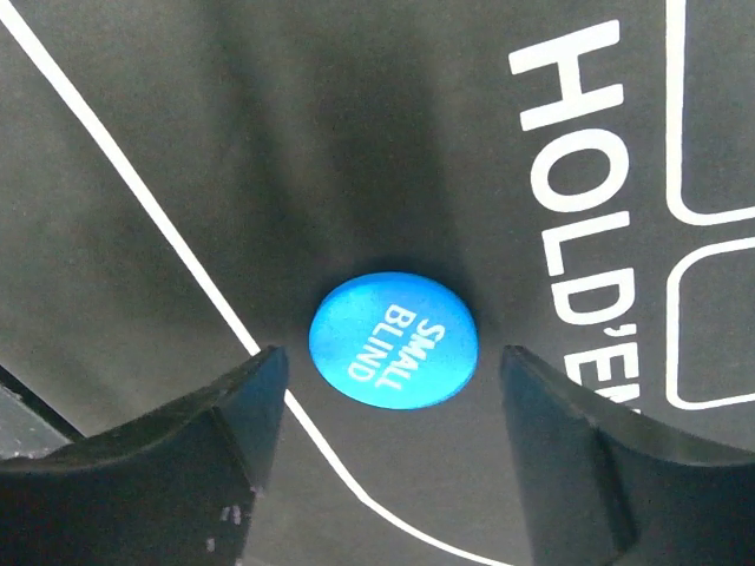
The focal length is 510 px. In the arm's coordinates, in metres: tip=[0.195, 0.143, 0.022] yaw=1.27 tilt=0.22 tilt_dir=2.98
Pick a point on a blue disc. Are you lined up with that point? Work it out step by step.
Blue disc: at (392, 337)
Where the gripper would land: (393, 348)
Error right in the image ≈ 0.000 m
Error up in the image ≈ 0.004 m
Image right, in the arm's axes = (cos(yaw), sin(yaw)) = (cos(1.27), sin(1.27)) = (0.296, 0.955)
Image up, in the arm's axes = (-sin(yaw), cos(yaw)) = (-0.955, 0.296)
Move = error right × image right + error up × image up = 0.000 × (0.296, 0.955) + 0.004 × (-0.955, 0.296) = (-0.004, 0.001) m
Goal = tip + move = (0.195, 0.143) + (-0.004, 0.001) = (0.191, 0.144) m
Length of the move = √((-0.004)² + 0.001²) = 0.004 m
Lined up (within 0.02 m)? 0.004 < 0.02, so yes
